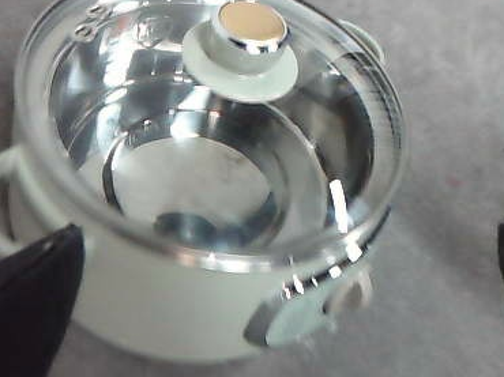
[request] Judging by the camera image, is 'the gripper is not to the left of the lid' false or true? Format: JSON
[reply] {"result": "true"}
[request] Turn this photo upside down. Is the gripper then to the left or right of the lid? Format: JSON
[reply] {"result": "left"}
